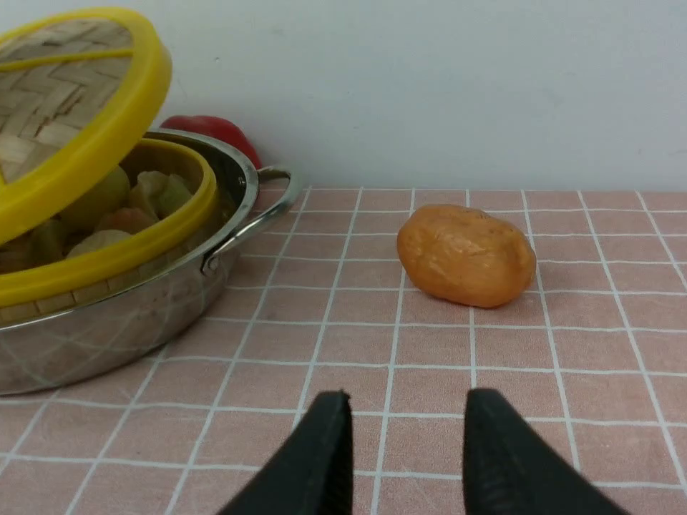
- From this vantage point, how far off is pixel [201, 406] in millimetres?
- 300 millimetres
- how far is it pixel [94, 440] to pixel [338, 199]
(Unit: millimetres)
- 241 millimetres
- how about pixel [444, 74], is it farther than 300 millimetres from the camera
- yes
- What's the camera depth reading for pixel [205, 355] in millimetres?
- 330 millimetres
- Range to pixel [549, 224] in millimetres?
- 417 millimetres
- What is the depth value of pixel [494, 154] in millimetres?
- 469 millimetres
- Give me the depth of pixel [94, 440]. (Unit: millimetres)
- 287 millimetres
